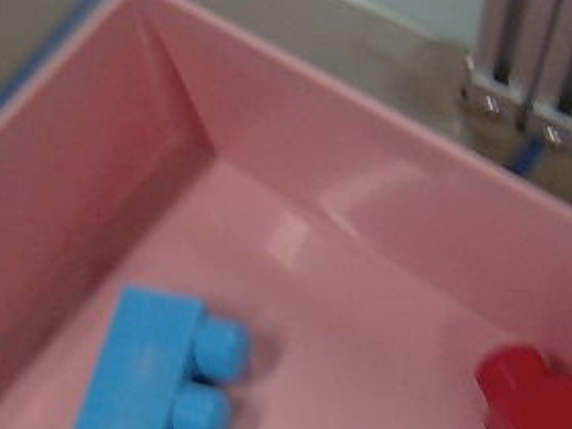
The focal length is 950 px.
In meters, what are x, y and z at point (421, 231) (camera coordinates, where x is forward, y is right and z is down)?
(0.394, 0.054, 0.007)

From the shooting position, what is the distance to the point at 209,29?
382 millimetres

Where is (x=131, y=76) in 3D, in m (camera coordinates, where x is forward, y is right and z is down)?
(0.419, -0.067, -0.060)

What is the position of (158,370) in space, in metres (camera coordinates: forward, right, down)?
(0.382, -0.052, 0.064)

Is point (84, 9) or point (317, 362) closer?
point (317, 362)

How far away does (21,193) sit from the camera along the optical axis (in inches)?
15.61

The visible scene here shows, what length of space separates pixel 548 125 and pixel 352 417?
0.155 meters

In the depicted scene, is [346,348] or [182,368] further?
[346,348]

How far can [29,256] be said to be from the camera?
42.2 centimetres

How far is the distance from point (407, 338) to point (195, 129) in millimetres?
142

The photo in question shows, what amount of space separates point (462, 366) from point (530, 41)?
0.443ft

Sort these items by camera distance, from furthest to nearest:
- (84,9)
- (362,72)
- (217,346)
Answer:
(84,9) → (362,72) → (217,346)

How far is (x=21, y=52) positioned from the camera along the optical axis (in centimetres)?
51.2

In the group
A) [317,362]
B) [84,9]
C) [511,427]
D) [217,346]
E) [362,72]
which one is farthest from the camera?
[84,9]

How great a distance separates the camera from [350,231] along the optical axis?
43.5 cm

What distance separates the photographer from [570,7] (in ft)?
1.239

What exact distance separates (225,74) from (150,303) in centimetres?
10.0

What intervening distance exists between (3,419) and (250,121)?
0.565 ft

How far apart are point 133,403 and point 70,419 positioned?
5.1 centimetres

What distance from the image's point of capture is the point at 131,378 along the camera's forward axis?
38.1 centimetres

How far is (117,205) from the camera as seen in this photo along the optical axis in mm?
458

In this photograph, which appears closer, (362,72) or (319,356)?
(319,356)

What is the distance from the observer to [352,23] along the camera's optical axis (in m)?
0.500
